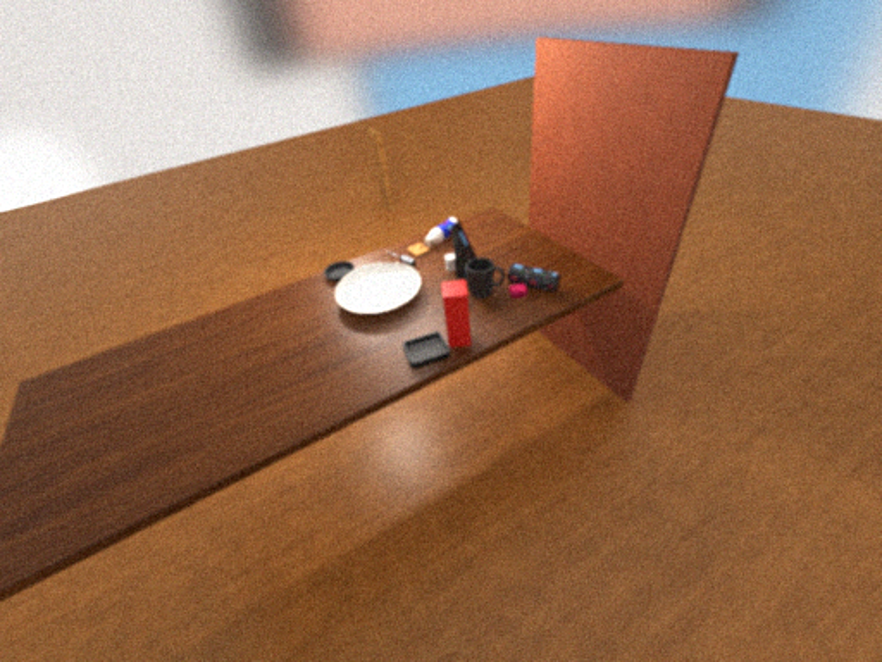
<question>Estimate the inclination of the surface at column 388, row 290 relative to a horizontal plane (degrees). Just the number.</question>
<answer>0</answer>
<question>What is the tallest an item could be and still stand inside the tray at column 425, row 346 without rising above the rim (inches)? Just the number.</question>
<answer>0.5</answer>
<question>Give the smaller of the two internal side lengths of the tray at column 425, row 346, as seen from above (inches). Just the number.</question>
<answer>2.8</answer>
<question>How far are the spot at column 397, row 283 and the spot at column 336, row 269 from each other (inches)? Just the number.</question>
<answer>9.2</answer>
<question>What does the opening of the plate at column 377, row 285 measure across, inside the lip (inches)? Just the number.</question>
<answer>9.3</answer>
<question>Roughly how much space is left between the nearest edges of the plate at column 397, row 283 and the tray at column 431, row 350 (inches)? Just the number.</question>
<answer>4.9</answer>
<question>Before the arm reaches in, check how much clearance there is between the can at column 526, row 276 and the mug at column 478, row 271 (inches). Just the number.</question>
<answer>0.9</answer>
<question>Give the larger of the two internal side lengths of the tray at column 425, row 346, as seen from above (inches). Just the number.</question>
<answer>3.4</answer>
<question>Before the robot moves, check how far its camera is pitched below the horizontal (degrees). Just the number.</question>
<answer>41</answer>
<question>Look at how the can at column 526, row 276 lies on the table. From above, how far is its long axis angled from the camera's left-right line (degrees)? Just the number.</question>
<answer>30</answer>
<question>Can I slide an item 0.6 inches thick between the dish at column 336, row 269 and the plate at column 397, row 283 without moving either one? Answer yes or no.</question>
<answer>yes</answer>
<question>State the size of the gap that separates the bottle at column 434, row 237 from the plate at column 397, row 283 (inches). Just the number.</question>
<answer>5.9</answer>
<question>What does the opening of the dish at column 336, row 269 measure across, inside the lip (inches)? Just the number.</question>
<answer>3.5</answer>
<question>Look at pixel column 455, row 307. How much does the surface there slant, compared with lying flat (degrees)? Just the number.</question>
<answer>90</answer>
